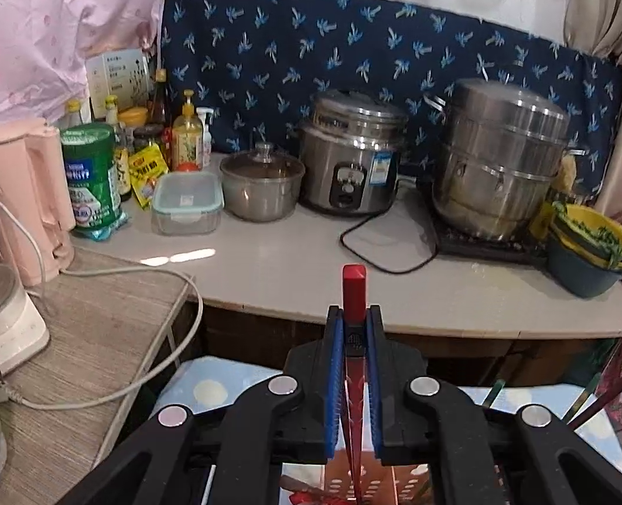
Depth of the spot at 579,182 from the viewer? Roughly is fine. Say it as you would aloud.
Thirty-three inches

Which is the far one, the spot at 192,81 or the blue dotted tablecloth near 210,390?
The spot at 192,81

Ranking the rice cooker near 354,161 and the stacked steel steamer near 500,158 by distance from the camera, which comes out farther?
The rice cooker

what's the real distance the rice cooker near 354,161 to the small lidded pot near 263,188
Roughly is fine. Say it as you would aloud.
Eight inches

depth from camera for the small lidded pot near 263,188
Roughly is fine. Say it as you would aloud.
Twenty-nine inches

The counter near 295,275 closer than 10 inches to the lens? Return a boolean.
False

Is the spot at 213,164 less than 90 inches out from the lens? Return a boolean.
True

